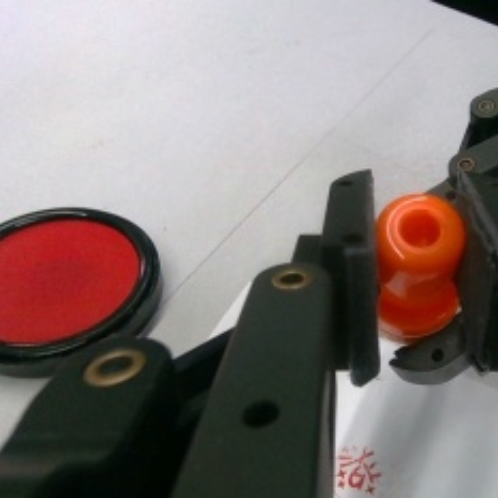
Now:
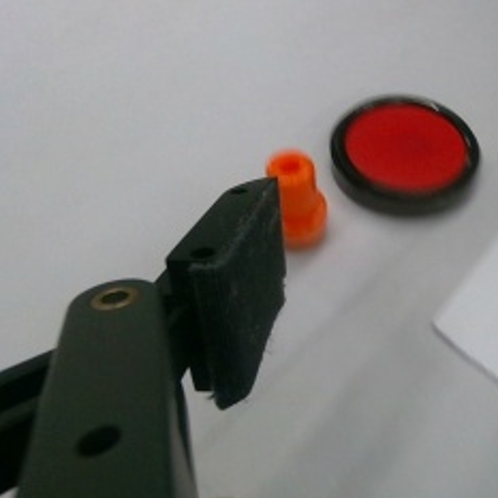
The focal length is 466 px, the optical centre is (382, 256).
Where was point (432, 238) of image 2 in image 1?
hidden
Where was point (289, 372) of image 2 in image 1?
out of view
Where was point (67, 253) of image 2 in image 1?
out of view
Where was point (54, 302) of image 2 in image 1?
out of view
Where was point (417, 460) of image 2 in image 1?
out of view
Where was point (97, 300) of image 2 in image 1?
on the gripper
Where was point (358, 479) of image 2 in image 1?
out of view
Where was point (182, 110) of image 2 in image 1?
out of view
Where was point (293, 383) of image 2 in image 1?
out of view
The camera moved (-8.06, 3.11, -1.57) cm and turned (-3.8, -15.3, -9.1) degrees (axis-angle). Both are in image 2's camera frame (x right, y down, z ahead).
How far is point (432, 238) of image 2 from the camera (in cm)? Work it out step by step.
Match in image 1: hidden, so can't triangulate
Depth: about 19.7 cm
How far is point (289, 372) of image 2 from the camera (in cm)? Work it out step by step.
Match in image 1: out of view, so can't triangulate
Depth: about 15.9 cm
